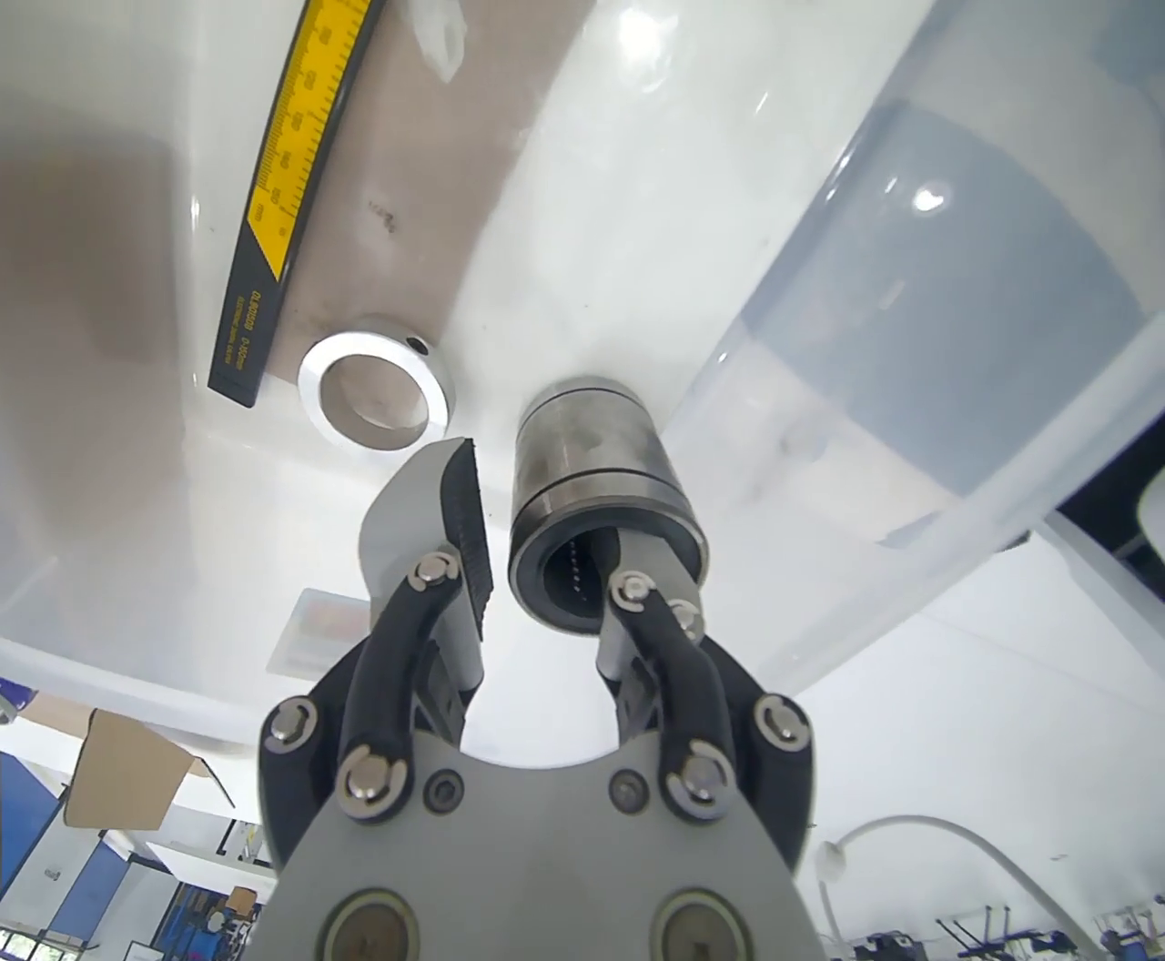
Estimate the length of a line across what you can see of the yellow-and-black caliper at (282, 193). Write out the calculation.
Real size ~ 1.7 cm
Edges: (251, 183), (312, 203)
Apparent size = sqrt((312 - 251)**2 + (203 - 183)**2) = 64 px
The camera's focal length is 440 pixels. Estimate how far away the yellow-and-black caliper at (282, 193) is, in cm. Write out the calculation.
Depth = focal length * real size / apparent size = 440 * 1.7 / 64 = 11.7 cm
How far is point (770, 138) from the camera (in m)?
0.111
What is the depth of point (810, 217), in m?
0.122
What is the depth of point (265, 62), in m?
0.102
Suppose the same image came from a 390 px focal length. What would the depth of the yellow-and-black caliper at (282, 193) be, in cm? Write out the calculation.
Depth = focal length * real size / apparent size = 390 * 1.7 / 64 = 10.4 cm
